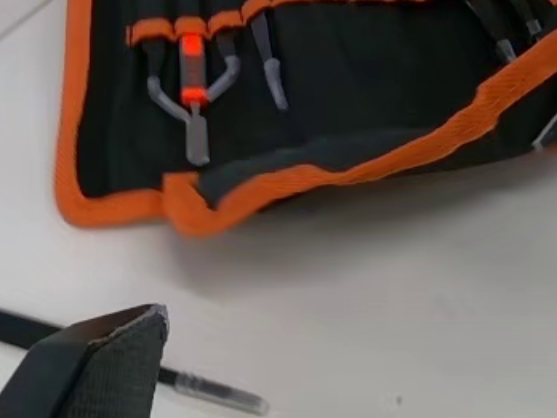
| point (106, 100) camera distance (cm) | 25.8 |
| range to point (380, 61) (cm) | 25.0 |
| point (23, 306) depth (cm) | 20.4 |
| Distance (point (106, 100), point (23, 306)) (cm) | 9.3 |
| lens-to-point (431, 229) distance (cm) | 19.6 |
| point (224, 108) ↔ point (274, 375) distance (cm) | 11.3 |
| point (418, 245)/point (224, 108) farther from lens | point (224, 108) |
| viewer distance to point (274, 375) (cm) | 17.2 |
